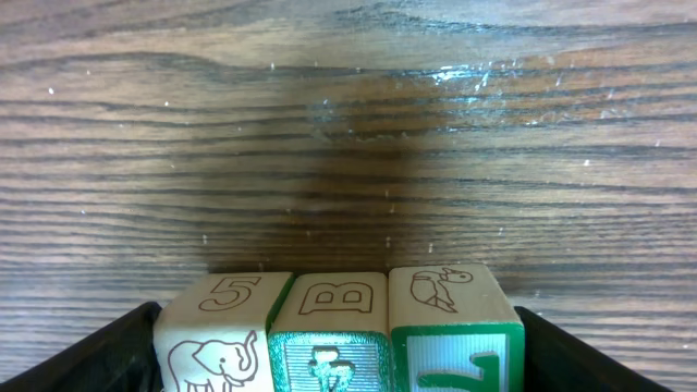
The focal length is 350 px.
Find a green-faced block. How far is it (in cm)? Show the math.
Location: (455, 326)
Edges: (390, 327), (523, 327)
Size in the image = 523 − 390 = 133 px
Real size ≈ 2.8 cm
Depth = focal length × real size / size in the image = 350 × 2.8 / 133 = 7.4 cm
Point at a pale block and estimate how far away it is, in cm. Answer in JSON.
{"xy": [214, 322], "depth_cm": 8.2}
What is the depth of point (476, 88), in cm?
9.6
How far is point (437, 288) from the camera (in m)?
0.09
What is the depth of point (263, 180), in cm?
10.8
